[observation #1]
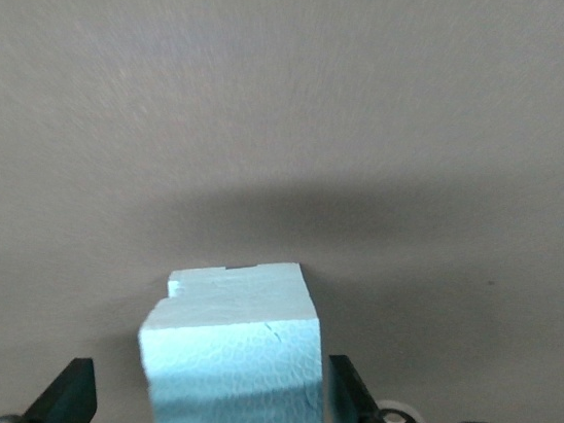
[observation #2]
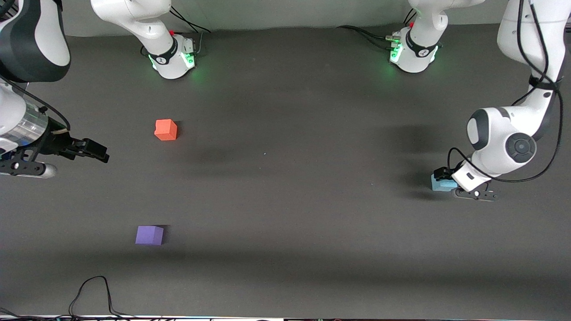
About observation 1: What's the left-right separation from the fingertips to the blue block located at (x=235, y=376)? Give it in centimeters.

Right by 1.0 cm.

